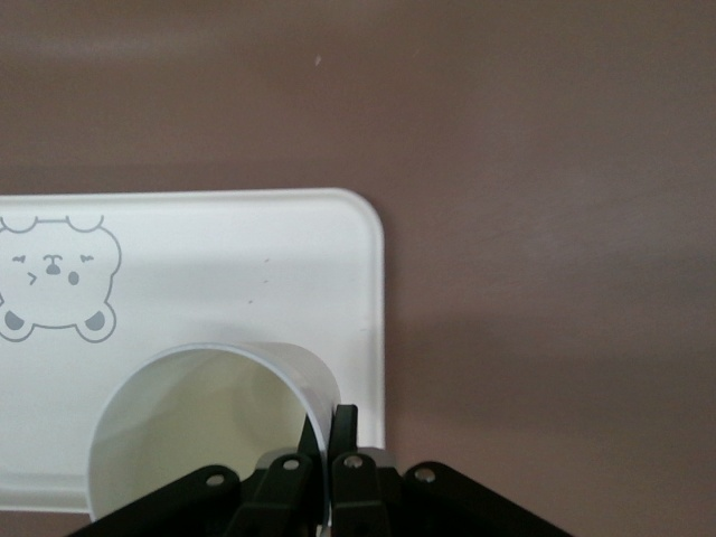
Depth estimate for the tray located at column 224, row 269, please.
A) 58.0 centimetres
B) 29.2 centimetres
B

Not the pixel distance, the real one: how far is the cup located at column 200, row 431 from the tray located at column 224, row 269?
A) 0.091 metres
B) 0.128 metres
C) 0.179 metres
B

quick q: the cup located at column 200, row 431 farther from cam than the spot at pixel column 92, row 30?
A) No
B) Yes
A

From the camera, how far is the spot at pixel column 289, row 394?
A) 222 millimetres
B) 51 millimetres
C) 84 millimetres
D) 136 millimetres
A

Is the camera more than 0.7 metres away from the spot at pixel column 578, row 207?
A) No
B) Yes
A

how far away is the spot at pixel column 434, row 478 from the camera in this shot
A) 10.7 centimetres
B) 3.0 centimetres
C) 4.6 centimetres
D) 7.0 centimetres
A

